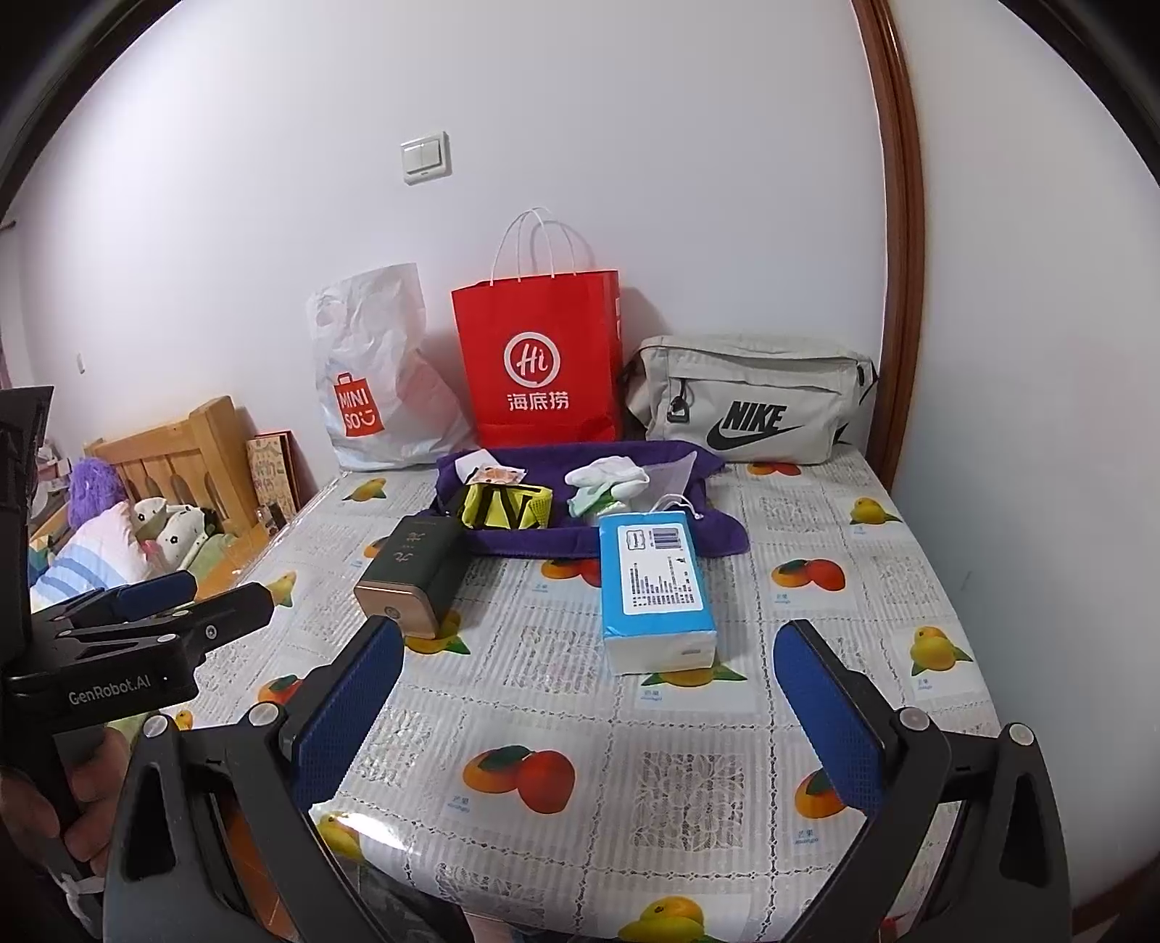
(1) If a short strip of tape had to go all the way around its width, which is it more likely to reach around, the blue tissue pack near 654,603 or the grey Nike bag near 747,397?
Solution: the blue tissue pack
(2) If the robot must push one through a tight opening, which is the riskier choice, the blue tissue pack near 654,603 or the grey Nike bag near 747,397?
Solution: the grey Nike bag
